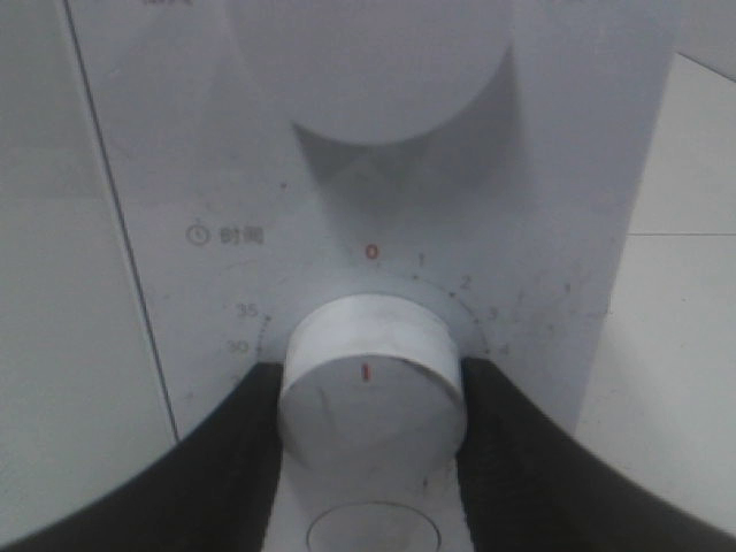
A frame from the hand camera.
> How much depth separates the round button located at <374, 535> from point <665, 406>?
About 4.4 inches.
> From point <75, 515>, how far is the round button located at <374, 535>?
About 4.1 inches.
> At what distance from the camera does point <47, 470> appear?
About 5.7 inches.
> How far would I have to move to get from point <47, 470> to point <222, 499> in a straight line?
About 3.9 inches.
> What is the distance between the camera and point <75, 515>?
About 2.6 inches.
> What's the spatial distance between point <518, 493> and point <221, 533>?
About 1.6 inches.
